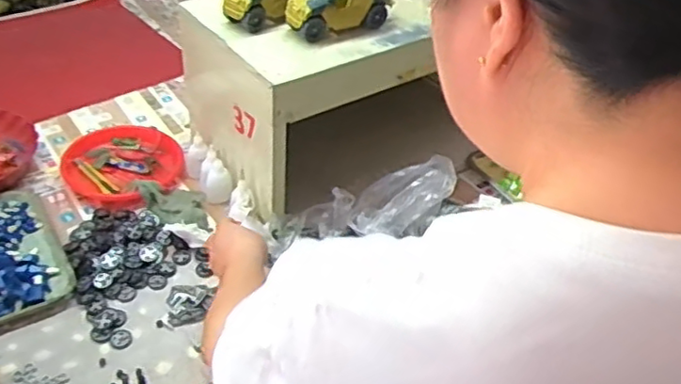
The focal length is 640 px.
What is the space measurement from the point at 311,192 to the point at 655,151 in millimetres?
767

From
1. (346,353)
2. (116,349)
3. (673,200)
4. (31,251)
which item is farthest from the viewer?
(31,251)

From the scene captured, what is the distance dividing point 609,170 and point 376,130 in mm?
737

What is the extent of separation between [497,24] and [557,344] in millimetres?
150

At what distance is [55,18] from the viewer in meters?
1.480

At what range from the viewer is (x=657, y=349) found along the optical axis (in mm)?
261

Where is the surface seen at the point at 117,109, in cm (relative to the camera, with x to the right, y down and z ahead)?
(-44.6, -16.4, 127.7)

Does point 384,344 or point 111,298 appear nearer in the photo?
point 384,344

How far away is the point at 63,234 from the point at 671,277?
0.923 m

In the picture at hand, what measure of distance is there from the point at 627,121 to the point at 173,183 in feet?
3.043

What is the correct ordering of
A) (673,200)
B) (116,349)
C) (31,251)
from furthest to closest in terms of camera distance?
(31,251)
(116,349)
(673,200)

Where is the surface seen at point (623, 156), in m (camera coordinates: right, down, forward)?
(0.122, -0.015, 0.277)

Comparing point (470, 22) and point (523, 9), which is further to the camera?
point (470, 22)

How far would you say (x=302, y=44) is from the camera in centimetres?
94.8

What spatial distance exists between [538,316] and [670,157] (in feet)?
0.288

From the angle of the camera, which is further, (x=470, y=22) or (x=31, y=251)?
(x=31, y=251)

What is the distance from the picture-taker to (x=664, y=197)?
0.272m

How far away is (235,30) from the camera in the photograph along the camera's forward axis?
3.110 feet

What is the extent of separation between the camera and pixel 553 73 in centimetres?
29.5

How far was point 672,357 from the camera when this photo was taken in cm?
26.1

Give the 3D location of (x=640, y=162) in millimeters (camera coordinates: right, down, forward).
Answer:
(128, -13, 274)

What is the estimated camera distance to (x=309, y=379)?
31.2cm

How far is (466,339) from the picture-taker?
0.893 feet
